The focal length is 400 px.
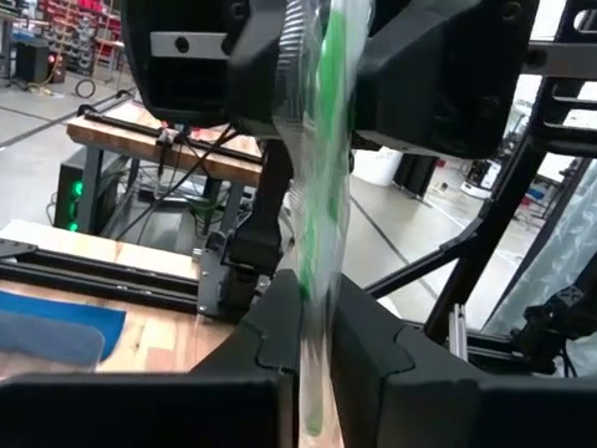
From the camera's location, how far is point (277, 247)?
1.958ft

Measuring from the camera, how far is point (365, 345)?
2.65 inches

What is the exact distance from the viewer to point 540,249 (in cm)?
231.0

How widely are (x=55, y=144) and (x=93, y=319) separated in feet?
12.57

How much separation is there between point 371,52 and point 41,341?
1.687 ft

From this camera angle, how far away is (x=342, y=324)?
0.252 feet

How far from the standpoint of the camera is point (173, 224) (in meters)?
2.63

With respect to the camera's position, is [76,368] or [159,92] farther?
[76,368]

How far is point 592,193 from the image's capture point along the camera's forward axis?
80.74 inches

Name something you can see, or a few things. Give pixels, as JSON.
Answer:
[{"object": "wrapper", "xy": [315, 355]}]

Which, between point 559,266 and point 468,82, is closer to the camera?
point 468,82

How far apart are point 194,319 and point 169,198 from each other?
220.9 cm

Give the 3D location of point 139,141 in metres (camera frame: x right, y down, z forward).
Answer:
(-0.606, -0.316, 1.502)

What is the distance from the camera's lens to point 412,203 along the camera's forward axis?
17.482 ft

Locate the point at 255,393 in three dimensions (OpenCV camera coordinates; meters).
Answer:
(-0.004, 0.015, 0.034)

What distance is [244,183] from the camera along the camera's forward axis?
1620 mm

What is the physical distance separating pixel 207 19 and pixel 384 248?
12.072 feet

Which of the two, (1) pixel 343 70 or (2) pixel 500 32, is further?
(2) pixel 500 32
